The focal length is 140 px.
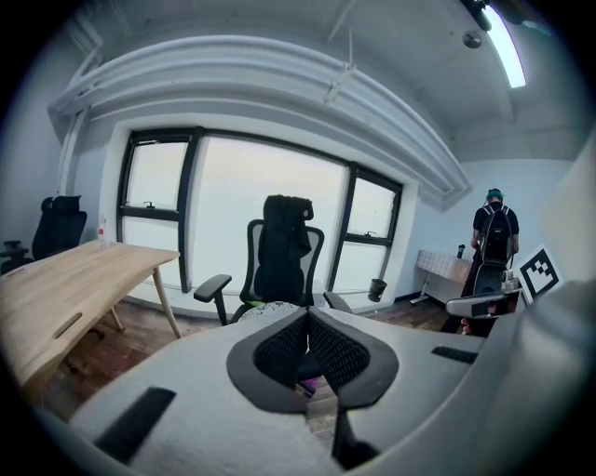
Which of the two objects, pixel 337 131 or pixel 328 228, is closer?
pixel 337 131

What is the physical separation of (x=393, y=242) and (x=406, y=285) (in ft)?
2.401

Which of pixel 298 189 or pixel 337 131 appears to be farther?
pixel 298 189

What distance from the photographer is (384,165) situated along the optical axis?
4.396 feet

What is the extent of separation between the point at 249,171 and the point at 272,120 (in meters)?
0.523

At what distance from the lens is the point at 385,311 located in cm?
159.2

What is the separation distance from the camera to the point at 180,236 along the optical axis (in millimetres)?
1108

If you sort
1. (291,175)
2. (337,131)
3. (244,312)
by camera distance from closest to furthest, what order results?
(244,312), (337,131), (291,175)

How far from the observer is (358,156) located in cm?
129.6

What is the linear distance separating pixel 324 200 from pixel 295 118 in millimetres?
857

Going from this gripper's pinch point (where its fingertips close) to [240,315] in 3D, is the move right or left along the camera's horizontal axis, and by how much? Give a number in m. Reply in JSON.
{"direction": "left", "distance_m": 0.347}

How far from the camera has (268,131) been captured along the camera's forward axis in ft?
3.589

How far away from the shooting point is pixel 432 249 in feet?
6.119

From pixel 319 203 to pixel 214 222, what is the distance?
1.111 m

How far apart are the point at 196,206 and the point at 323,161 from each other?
1.402 m

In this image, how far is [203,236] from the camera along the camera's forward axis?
1.248 m

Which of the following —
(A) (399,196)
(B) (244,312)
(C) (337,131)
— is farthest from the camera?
(A) (399,196)

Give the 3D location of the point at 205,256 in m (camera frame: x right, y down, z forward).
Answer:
(-0.993, 0.191, 1.285)

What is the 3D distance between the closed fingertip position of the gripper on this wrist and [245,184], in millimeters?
1409

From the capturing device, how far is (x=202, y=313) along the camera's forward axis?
41.84 inches

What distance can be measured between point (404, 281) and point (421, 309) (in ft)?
1.877

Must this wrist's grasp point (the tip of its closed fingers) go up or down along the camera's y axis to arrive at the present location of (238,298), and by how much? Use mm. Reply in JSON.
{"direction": "down", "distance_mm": 604}

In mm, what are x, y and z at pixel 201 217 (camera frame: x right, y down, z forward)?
(-985, -204, 1214)

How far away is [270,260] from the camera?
0.848 metres

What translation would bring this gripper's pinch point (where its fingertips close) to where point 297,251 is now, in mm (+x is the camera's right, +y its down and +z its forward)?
(-33, 35, 780)

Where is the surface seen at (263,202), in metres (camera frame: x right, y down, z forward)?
(-0.381, -0.353, 1.347)
